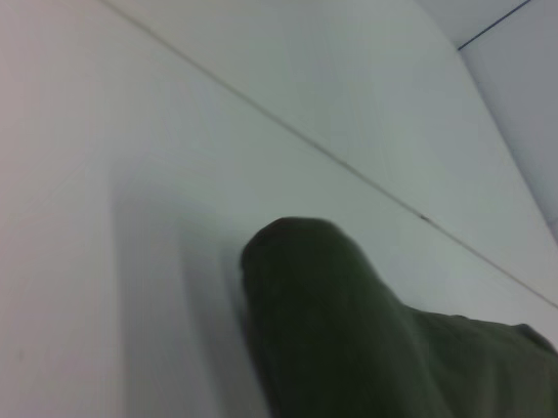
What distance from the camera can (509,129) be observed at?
3.382 ft

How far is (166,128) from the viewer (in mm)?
276

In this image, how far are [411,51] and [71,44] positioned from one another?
0.61 m

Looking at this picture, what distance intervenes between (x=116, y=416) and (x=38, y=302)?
1.55 inches

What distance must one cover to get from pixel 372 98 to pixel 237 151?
0.859 feet

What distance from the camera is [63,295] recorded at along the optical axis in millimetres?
187

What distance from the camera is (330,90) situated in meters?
0.47

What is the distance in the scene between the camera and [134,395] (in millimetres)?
188

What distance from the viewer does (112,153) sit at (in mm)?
239

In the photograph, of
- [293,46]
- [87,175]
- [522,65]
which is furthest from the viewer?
[522,65]

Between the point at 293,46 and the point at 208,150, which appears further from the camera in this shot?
the point at 293,46

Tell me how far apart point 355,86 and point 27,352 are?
406 mm

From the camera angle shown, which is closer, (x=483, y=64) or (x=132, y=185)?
(x=132, y=185)

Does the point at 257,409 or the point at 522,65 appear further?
the point at 522,65

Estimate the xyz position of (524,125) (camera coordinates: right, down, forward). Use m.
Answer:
(0.396, -0.135, 1.015)

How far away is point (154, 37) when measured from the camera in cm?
31.2

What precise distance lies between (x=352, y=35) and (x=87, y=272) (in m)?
0.47

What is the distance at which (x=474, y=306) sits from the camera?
1.596ft

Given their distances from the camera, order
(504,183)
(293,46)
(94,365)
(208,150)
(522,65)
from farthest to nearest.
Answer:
(522,65), (504,183), (293,46), (208,150), (94,365)

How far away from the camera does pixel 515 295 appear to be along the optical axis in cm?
60.3

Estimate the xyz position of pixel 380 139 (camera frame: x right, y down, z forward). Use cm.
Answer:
(8.2, -5.6, 50.6)

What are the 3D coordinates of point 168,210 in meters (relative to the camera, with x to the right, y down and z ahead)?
(-0.044, 0.001, 0.247)

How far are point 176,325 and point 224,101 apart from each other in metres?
0.15
